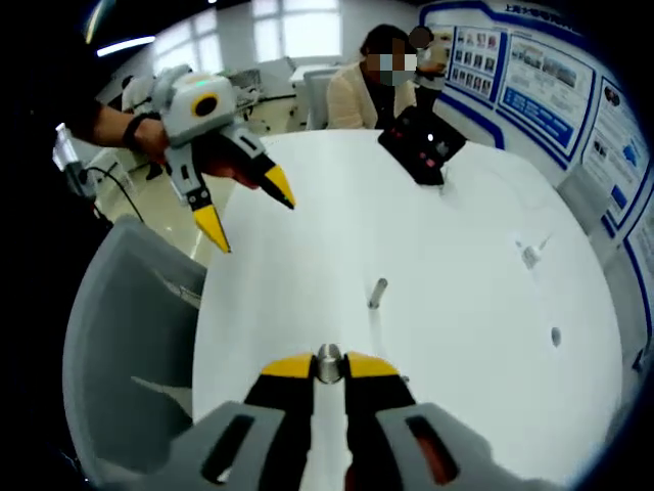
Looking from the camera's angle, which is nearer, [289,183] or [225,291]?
[225,291]

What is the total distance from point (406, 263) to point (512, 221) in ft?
1.071

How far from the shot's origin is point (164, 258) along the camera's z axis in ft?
0.772

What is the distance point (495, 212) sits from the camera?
373 mm

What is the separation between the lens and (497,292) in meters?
0.265

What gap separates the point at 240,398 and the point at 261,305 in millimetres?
125

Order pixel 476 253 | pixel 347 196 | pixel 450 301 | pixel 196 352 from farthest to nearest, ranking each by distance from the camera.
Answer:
pixel 347 196 → pixel 476 253 → pixel 450 301 → pixel 196 352

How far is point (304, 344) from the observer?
236 millimetres

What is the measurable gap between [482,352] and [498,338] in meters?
0.039

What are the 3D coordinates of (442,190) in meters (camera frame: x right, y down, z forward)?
(0.242, -0.136, 0.404)

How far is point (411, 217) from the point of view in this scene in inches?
13.99

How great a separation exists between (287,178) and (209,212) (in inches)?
11.21

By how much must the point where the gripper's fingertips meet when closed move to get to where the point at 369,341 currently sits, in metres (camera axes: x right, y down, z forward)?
(0.042, 0.042, 0.112)

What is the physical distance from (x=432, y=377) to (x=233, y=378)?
238mm

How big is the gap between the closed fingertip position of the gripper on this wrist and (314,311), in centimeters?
13.8

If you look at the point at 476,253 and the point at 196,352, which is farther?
the point at 476,253

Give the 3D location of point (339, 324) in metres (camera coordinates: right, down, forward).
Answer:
(0.011, 0.086, 0.250)

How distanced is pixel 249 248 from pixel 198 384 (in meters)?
0.216

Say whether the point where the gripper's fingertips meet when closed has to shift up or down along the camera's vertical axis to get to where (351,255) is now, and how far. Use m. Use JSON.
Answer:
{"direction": "up", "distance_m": 0.060}

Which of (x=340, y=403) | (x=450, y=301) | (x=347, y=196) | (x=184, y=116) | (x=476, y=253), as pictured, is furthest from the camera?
(x=347, y=196)

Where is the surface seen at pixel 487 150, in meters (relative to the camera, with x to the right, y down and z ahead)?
(0.590, -0.386, 0.576)

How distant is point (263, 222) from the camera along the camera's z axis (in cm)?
34.9

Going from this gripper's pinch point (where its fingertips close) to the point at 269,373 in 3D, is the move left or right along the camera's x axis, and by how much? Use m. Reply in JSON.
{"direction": "left", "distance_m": 0.030}

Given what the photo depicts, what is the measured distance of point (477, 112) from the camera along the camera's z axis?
1824mm

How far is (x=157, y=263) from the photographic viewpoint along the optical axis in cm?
22.9

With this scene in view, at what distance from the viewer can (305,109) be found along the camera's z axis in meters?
2.196

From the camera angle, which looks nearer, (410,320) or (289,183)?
(410,320)
